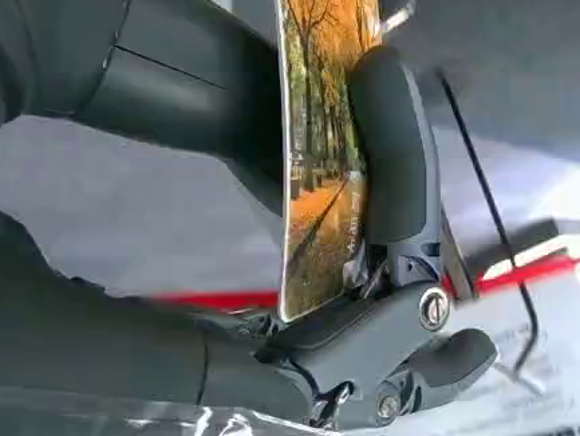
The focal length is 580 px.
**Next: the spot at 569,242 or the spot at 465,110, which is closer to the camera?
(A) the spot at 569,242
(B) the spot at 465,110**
B

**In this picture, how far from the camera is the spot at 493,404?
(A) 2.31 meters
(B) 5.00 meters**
B

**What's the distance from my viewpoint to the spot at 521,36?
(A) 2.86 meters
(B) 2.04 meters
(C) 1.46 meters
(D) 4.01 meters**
B

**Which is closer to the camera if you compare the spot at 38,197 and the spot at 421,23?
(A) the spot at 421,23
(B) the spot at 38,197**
A

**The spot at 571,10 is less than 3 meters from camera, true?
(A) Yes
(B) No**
A

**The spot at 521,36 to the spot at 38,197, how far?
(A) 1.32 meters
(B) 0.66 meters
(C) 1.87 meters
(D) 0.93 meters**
C

